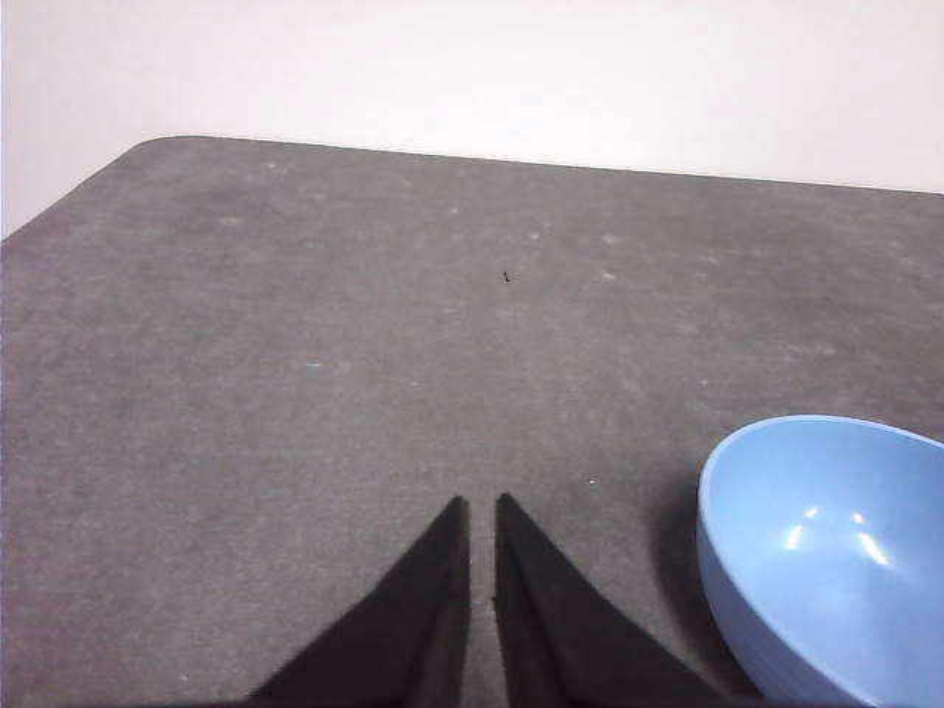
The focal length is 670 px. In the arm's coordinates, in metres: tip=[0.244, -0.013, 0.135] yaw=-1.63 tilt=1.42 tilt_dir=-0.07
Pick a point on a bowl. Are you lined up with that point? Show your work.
Bowl: at (820, 508)
Going straight down, the gripper lands: below the image
Offset right in the image: about 0.144 m
Offset up in the image: about 0.114 m
Image right, in the arm's axes = (cos(yaw), sin(yaw)) = (cos(-1.63), sin(-1.63)) = (-0.059, -0.998)
Image up, in the arm's axes = (-sin(yaw), cos(yaw)) = (0.998, -0.059)
Move = offset right * image right + offset up * image up = 0.144 * (-0.059, -0.998) + 0.114 * (0.998, -0.059) = (0.105, -0.150) m
Target = tip + move = (0.244, -0.013) + (0.105, -0.150) = (0.349, -0.163) m
Length of the move = sqrt(0.105^2 + (-0.150)^2) = 0.183 m
Lined up (within 0.02 m)? 0.183 >= 0.02, so no
